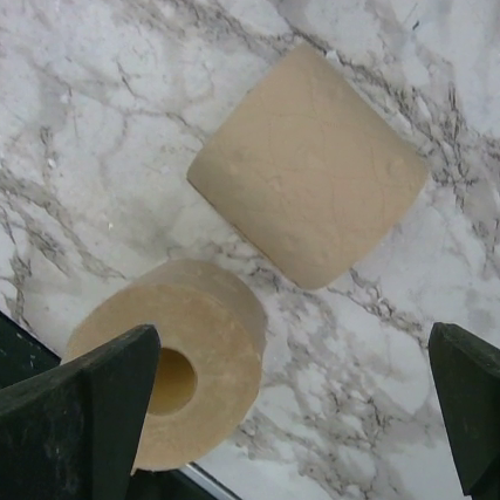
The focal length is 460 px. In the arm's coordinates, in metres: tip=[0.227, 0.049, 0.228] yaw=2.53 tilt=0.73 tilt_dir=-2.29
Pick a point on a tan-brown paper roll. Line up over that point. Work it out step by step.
Tan-brown paper roll: pixel (207, 316)
Where the gripper would land: (277, 268)
Offset right in the picture ≈ -0.040 m
Offset up in the picture ≈ -0.022 m
Picture right, in the arm's axes = (cos(yaw), sin(yaw)) = (cos(2.53), sin(2.53)) = (-0.819, 0.574)
Picture up, in the arm's axes = (-sin(yaw), cos(yaw)) = (-0.574, -0.819)
Move = offset right × picture right + offset up × picture up = -0.040 × (-0.819, 0.574) + (-0.022) × (-0.574, -0.819) = (0.045, -0.005) m
Goal = tip + move = (0.227, 0.049) + (0.045, -0.005) = (0.272, 0.044) m
Length of the move = √(0.045² + (-0.005)²) = 0.045 m
Lined up before moving (within 0.02 m)? 0.045 ≥ 0.02, so no
